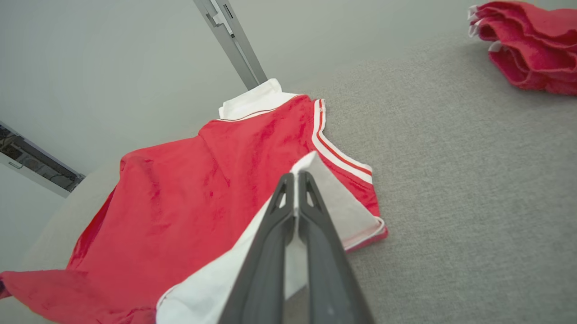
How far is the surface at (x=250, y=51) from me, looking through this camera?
65.4 centimetres

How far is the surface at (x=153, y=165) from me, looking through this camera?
35.2 centimetres

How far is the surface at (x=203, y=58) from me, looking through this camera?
66.9 centimetres

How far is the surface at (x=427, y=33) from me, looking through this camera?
60.4 centimetres

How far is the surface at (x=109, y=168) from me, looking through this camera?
49.7 centimetres

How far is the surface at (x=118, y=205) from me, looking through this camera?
32.1 centimetres

